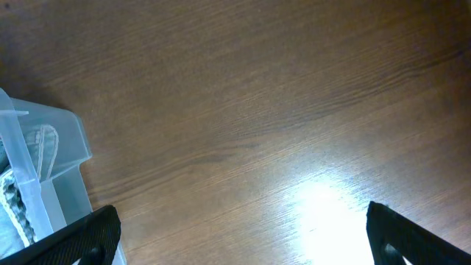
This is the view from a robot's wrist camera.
(1) What distance is the container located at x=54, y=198 from the camera at in cm?
Solution: 20.9
(2) what's the side-to-side gap from the fingers to the container
[cm]
Solution: left 15.8
